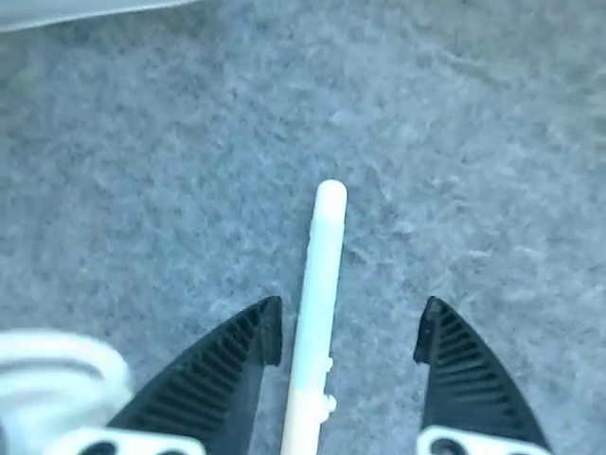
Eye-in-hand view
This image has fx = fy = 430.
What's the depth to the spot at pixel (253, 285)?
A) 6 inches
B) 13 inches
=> A
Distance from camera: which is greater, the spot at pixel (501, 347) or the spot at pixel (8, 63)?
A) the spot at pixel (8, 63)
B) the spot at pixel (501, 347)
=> A
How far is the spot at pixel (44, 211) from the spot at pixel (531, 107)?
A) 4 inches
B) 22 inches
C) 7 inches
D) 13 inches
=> C
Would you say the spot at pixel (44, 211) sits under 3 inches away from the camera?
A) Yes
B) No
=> B
